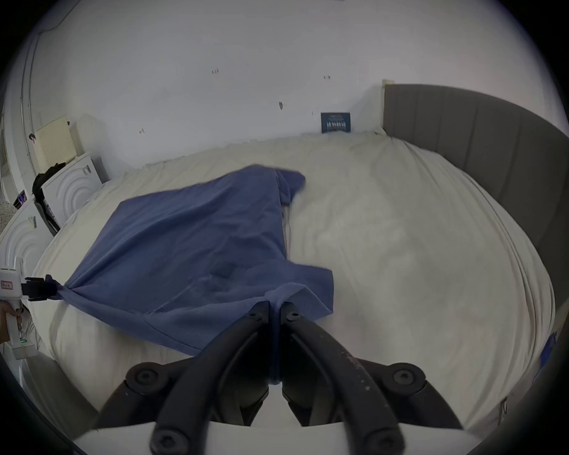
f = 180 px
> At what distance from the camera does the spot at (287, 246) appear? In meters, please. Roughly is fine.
0.27 m.
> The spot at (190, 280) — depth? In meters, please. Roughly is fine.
0.23 m.
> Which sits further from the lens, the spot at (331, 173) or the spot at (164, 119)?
The spot at (164, 119).
